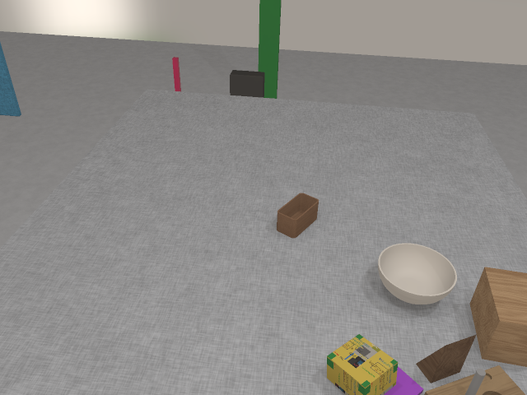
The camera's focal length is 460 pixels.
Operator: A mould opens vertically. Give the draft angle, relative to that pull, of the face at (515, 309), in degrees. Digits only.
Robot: 90
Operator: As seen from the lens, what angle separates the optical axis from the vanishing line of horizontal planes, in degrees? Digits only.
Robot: 34
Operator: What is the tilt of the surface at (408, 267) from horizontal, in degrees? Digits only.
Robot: 43
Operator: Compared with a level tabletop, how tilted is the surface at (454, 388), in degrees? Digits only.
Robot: 0
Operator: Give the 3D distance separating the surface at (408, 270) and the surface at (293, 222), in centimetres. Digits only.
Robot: 25.2
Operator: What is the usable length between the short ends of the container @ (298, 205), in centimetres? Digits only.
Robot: 9.5
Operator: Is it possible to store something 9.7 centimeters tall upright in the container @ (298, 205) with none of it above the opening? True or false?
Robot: false
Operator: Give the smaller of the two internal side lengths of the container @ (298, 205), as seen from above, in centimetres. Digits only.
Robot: 4.7
